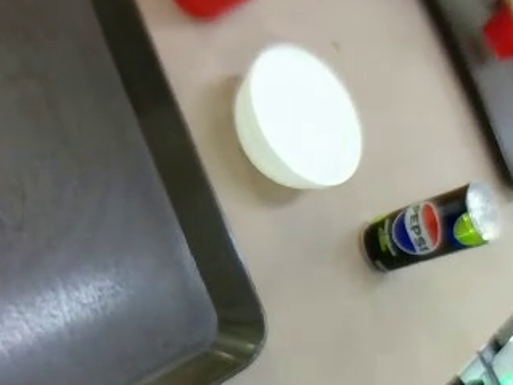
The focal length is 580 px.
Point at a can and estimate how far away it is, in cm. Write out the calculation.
Location: (455, 219)
Edges: (421, 202), (440, 255)
Span in pixels = √((440 - 421)² + (255 - 202)²) = 56 px
Real span ≈ 4.5 cm
Distance from the camera = focal length × real span / span in pixels = 580 × 4.5 / 56 = 46.6 cm
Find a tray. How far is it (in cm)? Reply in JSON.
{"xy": [8, 266], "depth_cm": 30.1}
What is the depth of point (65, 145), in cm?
34.1
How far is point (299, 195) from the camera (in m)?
0.471
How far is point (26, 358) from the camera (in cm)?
29.6
